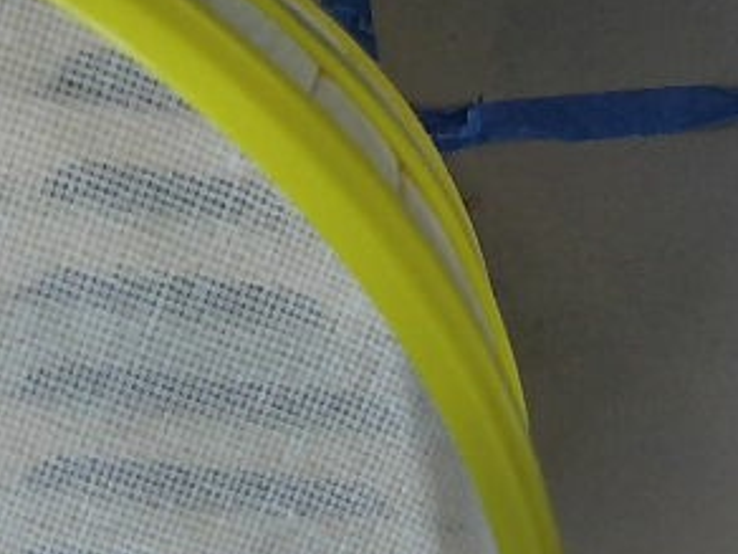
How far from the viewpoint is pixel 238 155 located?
0.517ft

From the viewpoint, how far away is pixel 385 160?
14.1 centimetres

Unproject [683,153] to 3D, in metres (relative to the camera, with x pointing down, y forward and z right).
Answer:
(-0.026, 0.245, 0.067)

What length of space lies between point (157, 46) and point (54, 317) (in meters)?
0.058

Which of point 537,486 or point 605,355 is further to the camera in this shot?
point 605,355

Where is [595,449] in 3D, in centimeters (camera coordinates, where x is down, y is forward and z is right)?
(3.8, 26.3, 5.1)

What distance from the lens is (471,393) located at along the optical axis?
12.8 cm

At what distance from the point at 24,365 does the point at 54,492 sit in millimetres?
19

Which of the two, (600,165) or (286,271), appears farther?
(600,165)

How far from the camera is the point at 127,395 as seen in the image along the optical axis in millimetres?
168

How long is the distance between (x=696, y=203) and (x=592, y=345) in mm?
38

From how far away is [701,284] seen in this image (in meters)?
0.252

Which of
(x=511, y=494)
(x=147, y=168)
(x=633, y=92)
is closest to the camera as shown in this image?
(x=511, y=494)

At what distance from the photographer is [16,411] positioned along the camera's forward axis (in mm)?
169

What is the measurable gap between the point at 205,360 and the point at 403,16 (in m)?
0.101

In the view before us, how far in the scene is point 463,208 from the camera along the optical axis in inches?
9.59

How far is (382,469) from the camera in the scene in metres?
0.168

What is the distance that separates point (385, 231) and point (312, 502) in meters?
0.059

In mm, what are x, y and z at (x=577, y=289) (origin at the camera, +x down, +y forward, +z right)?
(3, 253, 45)

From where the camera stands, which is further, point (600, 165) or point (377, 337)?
point (600, 165)

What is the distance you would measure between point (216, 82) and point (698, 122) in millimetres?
150

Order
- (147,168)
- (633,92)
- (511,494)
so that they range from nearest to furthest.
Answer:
(511,494), (147,168), (633,92)

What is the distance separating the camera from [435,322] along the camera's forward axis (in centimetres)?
12.7
